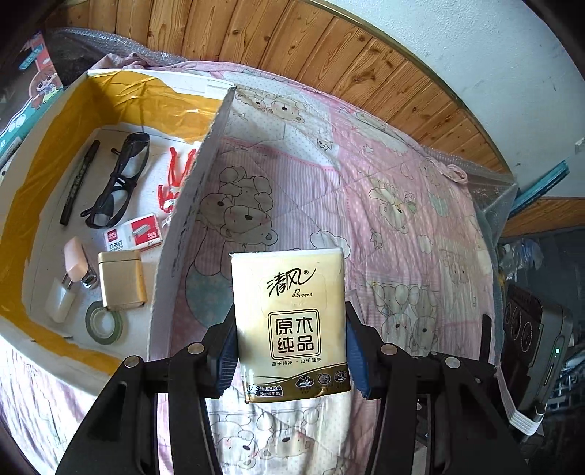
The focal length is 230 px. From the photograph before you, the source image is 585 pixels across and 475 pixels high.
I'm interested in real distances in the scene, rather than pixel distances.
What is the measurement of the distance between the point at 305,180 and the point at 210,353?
31.3 cm

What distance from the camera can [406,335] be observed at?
1.087 feet

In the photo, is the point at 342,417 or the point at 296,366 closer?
the point at 296,366

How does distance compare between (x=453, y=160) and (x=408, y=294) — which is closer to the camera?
(x=408, y=294)

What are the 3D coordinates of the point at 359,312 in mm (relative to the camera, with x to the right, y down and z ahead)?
(98, 95, 306)

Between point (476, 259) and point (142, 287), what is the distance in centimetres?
83.3

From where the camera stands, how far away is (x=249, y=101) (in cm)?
35.4

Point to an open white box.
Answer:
[190,205]

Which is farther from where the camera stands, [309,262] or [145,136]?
[145,136]

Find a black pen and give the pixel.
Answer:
[79, 181]

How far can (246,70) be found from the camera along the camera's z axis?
36.0 cm

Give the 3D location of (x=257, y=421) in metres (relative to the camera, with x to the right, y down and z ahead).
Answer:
(-0.041, 0.208, 0.207)

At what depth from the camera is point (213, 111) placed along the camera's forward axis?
0.754 feet

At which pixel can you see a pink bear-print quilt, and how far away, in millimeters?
[384, 205], 400 millimeters

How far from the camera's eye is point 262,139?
13.28 inches

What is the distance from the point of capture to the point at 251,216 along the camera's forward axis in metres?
0.290

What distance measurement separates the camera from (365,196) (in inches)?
15.46

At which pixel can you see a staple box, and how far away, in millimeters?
[134,236], 205 millimeters

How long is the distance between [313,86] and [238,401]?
1.990ft

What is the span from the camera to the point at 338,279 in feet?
0.330

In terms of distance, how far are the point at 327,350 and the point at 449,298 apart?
480mm

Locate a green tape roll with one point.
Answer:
(104, 323)

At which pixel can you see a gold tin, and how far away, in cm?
(123,280), 16.2 cm
